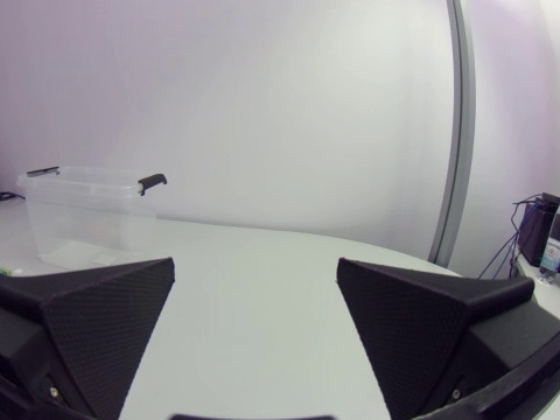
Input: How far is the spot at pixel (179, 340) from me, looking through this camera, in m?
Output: Approx. 0.303m
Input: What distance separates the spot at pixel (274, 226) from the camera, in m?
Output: Approx. 0.837m
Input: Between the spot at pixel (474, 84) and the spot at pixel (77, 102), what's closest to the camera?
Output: The spot at pixel (474, 84)
